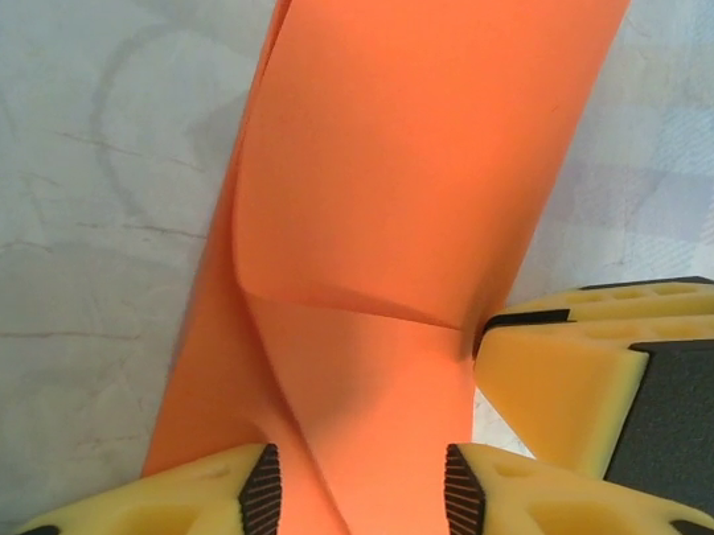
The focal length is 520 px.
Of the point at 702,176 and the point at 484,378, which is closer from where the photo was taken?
the point at 484,378

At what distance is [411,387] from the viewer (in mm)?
123

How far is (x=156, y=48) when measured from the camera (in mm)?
64

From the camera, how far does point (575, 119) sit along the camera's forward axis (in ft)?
0.502

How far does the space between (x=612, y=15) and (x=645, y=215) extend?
105mm

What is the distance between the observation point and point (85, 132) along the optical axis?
60 mm

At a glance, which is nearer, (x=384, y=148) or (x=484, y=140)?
(x=384, y=148)

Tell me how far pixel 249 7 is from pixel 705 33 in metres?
0.237

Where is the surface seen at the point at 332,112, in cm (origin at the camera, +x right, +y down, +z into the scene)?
(-0.4, -2.6, 8.6)

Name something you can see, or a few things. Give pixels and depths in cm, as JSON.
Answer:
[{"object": "thin bright orange paper sheet", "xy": [431, 153], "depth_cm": 10.7}]

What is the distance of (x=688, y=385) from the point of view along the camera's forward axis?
9.5cm

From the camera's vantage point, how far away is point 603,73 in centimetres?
15.9

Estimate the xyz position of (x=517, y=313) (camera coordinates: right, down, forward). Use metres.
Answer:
(0.042, 0.012, 0.136)

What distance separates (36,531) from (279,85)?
0.067m

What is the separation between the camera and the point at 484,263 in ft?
0.432

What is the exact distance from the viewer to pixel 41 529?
0.204ft

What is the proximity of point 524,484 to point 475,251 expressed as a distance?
0.216 feet

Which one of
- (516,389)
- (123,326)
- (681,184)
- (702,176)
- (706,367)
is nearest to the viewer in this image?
(123,326)
